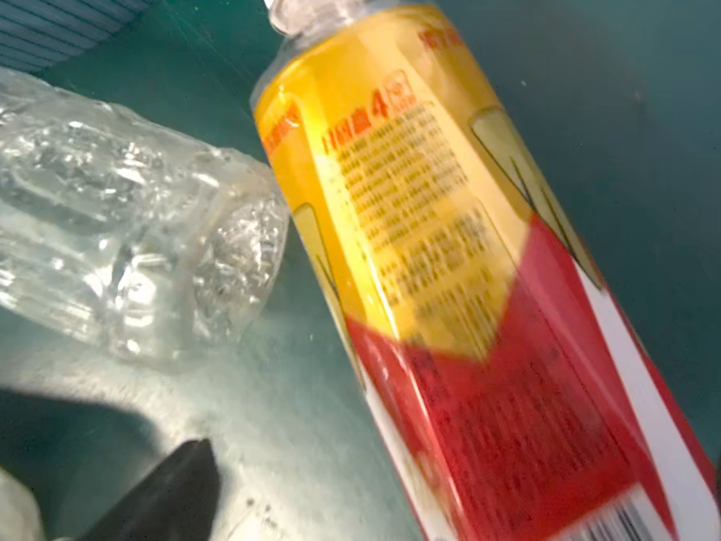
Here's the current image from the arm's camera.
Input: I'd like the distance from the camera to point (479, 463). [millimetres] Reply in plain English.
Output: Along the camera's viewing axis, point (479, 463) is 119 millimetres out.
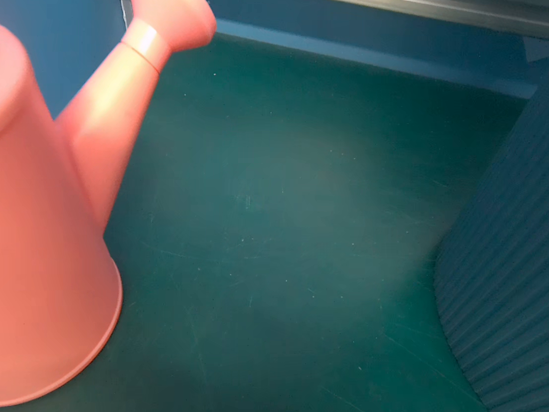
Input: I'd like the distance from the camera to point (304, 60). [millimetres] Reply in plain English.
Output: Along the camera's viewing axis, point (304, 60) is 373 millimetres out.
